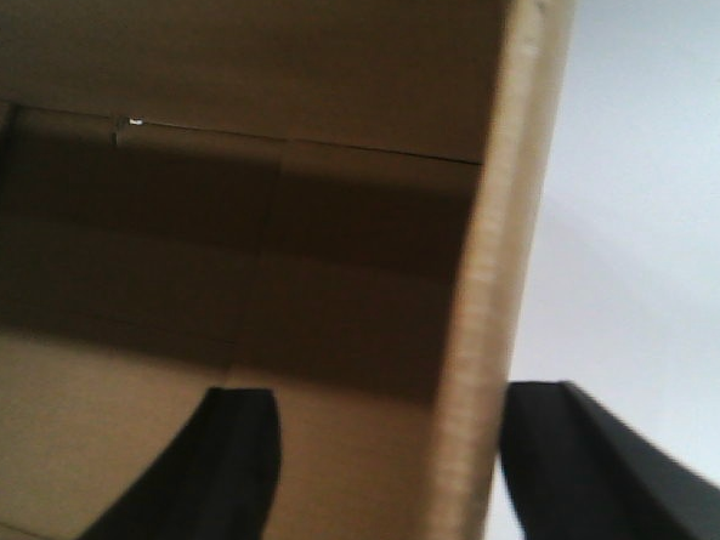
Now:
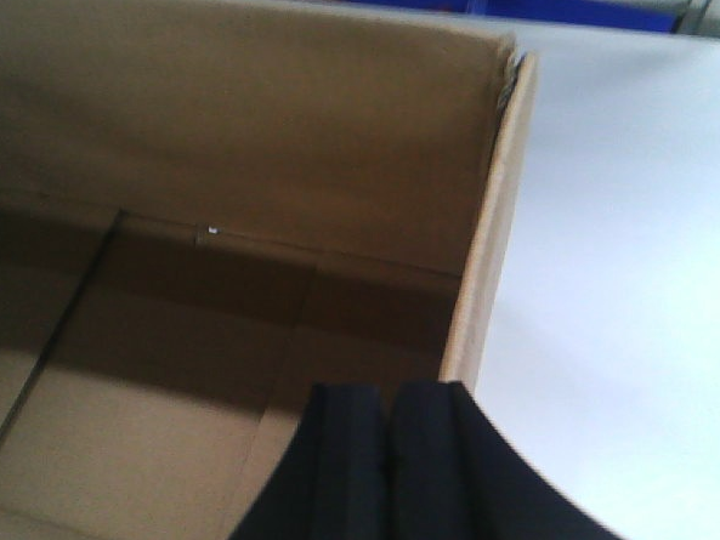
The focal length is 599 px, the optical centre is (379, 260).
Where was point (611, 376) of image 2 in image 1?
[698, 289]
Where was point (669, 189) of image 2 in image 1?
out of view
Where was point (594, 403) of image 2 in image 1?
[673, 328]
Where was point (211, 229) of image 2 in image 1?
[133, 121]
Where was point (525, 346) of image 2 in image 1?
[575, 254]
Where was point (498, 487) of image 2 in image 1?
on the gripper
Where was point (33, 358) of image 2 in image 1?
out of view
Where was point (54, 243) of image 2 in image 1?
out of view
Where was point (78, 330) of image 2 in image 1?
out of view
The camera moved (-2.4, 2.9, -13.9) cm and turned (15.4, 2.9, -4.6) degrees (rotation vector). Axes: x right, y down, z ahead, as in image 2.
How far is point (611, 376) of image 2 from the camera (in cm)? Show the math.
Match in image 1: (698, 289)
Lens distortion: small
With the camera's turn undone = (698, 289) rotated by (-15.4, -2.9, 4.6) degrees = (667, 479)
Disparity in y = 479 - 376 = 103 px
Pixels from centre = 479 - 260 = 219 px
Depth = (focal length × move down - pixels from centre × move ahead) / disparity = (599 × 2.9 - 219 × (-13.9)) / 103 = (1737.1 - (-3044.1)) / 103 = 4781.2 / 103 = 46.4 cm
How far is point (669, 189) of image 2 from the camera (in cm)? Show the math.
Match in image 1: out of view, so can't triangulate
Depth ≈ 54.3 cm
